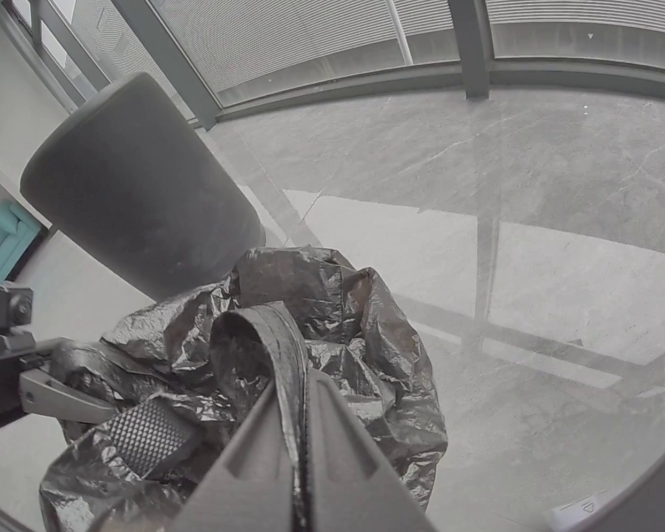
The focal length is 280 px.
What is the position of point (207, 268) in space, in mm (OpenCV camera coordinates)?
(-218, 7, 455)

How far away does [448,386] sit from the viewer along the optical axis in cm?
34.2

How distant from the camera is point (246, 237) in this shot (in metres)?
0.522

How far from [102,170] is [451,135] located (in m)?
0.662

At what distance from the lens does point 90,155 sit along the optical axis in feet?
0.894

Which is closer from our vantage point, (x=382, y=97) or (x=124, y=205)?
(x=124, y=205)

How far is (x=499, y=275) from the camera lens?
1.237 ft

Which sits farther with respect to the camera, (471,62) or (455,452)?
(471,62)

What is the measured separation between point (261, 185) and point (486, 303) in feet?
2.076

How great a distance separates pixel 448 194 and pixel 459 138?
165 millimetres

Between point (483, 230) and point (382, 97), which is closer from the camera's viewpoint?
point (483, 230)

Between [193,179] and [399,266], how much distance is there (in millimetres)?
369

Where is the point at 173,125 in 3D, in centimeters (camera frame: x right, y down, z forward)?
(-26.0, -22.7, 37.0)

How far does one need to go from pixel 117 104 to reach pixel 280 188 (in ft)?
1.485

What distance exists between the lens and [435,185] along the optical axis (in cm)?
49.5

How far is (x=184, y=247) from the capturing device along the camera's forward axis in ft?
1.368

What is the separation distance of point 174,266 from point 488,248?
1.653 ft

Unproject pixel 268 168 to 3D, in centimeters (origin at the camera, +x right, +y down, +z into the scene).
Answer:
(-19.0, -29.2, 78.6)

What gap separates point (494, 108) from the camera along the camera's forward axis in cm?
52.9

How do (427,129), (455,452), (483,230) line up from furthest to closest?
(427,129)
(483,230)
(455,452)

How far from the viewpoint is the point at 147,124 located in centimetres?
32.5

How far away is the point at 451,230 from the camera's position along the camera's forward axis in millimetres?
435

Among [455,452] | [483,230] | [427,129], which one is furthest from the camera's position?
[427,129]
